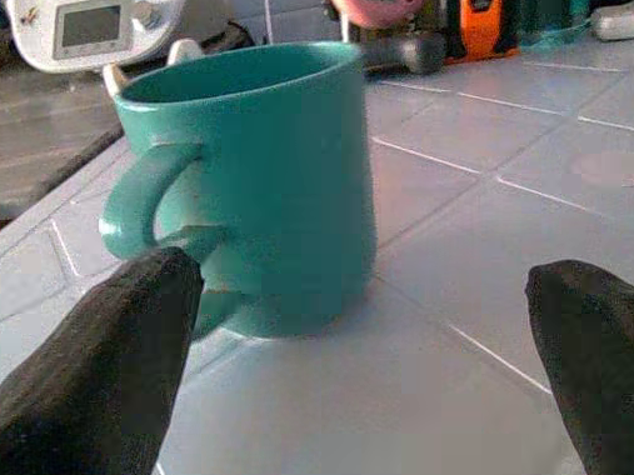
Distance of the spot at pixel (179, 166) from the lens? No need to be exact. Use a full sentence.
Answer: The spot at pixel (179, 166) is at a depth of 14 centimeters.
Estimate the real-world distance between the spot at pixel (582, 394) and the teal mug located at (258, 185). No need to be exact. Reply in plain English.
Answer: Straight-line distance, the spot at pixel (582, 394) to the teal mug located at (258, 185): 10 centimeters.
Is the spot at pixel (377, 271) at a shallower depth than the teal mug located at (258, 185)? Reply YES or NO.
Answer: NO
camera distance: the spot at pixel (614, 464) less than the spot at pixel (585, 3)? Reply YES or NO.
Answer: YES
Give me the difference in range between the spot at pixel (231, 189) and the spot at pixel (106, 321), the first being farther. No need to be exact. Use a full sentence.
Answer: Subtracting the depth of the spot at pixel (106, 321) from that of the spot at pixel (231, 189) gives 8 centimeters.
Let me know the depth of the spot at pixel (582, 394). No need to be exact. Use a full sentence.
Answer: In camera coordinates, the spot at pixel (582, 394) has a depth of 8 centimeters.
